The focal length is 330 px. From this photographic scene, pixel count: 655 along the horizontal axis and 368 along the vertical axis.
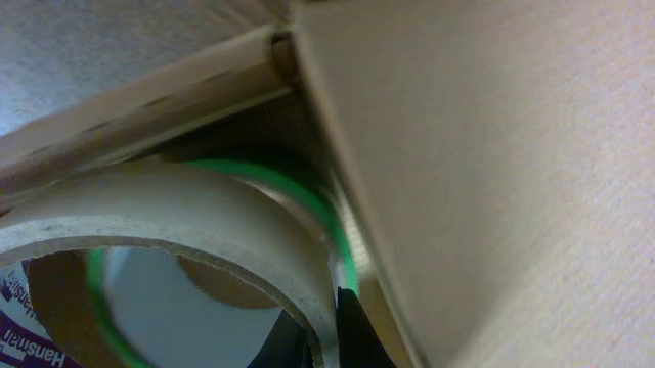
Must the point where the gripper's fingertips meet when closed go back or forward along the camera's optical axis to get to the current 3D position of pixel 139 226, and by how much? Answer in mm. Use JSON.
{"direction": "back", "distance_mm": 30}

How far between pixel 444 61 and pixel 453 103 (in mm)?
20

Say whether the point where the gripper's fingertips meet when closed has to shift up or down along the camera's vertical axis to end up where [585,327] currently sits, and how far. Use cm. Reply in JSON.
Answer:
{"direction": "down", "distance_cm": 4.3}

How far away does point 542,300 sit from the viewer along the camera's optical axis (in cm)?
17.5

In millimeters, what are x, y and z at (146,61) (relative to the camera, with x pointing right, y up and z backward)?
(-78, 53, -145)

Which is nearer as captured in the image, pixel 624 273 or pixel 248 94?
pixel 248 94

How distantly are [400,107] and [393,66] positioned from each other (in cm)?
1.9

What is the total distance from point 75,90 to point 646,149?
26.7cm

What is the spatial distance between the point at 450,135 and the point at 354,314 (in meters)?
0.113

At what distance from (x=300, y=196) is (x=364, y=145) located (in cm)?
3.9

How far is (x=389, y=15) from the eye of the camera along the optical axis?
0.472ft

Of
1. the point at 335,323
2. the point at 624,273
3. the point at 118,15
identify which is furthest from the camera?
the point at 624,273

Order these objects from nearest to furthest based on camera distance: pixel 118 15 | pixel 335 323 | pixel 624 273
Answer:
pixel 335 323
pixel 118 15
pixel 624 273

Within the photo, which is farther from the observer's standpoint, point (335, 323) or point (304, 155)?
point (304, 155)

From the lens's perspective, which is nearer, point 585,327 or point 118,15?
point 118,15

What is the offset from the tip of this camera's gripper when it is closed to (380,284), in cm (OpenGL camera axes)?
(2.9, -1.9, -7.9)

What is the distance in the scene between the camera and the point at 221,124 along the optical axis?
0.154 m

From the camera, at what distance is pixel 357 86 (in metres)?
0.151

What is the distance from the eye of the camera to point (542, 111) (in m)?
0.154

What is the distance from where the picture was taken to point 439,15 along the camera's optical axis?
0.475 feet

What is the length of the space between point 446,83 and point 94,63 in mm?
158

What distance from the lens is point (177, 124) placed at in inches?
6.02

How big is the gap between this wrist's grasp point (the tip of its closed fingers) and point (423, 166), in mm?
93

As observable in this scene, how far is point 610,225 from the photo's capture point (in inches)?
6.50

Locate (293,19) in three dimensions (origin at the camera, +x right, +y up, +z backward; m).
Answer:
(-0.014, 0.070, -0.142)

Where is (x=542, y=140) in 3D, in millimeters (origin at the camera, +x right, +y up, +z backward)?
(104, 20, -157)

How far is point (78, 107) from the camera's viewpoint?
0.482 feet
